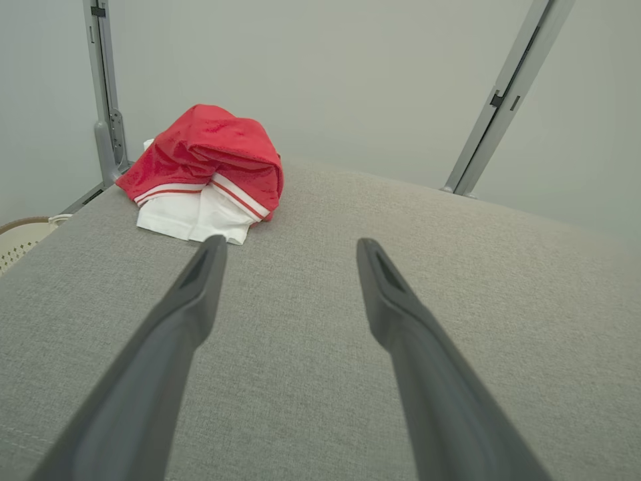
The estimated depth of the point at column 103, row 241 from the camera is 302 millimetres.
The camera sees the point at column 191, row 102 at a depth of 847 millimetres.
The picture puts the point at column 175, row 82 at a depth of 817 millimetres.
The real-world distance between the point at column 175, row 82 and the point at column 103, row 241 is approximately 692 millimetres.
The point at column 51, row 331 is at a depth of 226 millimetres.
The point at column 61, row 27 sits 566 millimetres from the camera.
